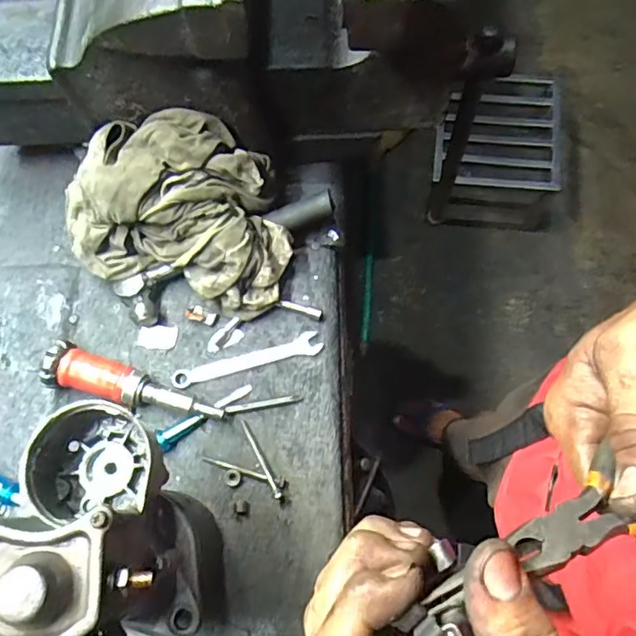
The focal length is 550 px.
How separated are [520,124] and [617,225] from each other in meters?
0.424

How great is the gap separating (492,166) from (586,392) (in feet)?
4.365

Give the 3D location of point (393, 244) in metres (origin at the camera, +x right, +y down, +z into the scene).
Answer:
(0.212, -0.207, 1.560)

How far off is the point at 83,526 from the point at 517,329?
1.404 meters

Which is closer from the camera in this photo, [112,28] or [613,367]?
[613,367]

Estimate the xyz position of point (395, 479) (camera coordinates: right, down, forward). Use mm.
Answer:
(182, 382, 1307)

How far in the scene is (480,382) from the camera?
144.4 centimetres

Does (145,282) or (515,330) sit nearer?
(145,282)

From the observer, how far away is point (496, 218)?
1604 millimetres

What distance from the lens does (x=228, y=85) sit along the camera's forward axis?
48.8cm

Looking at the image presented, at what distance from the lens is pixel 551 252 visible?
5.204 feet

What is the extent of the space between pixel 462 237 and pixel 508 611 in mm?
1497

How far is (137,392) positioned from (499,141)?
1.235 m

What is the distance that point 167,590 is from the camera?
390mm

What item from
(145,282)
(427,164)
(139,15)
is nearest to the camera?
(139,15)

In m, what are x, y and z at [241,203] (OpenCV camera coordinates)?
(-0.079, -0.118, 0.572)

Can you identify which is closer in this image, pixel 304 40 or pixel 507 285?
pixel 304 40

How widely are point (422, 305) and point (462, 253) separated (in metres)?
0.199

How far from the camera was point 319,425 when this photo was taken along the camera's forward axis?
0.566 meters

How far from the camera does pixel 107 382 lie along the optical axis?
550 millimetres

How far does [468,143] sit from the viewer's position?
1.424m

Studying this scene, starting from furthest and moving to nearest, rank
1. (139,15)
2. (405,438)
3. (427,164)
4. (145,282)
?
(427,164) > (405,438) > (145,282) > (139,15)

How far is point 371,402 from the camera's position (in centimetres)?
137.2
